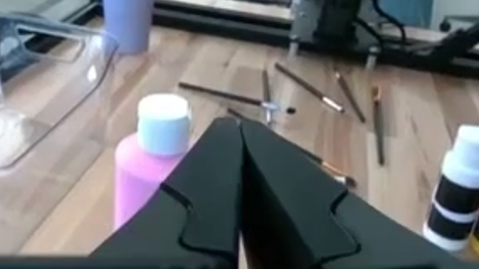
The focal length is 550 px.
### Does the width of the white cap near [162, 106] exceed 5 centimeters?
no

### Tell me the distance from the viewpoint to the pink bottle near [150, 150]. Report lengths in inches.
Close to 10.9 inches.

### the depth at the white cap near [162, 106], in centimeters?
27.6 centimeters or so.

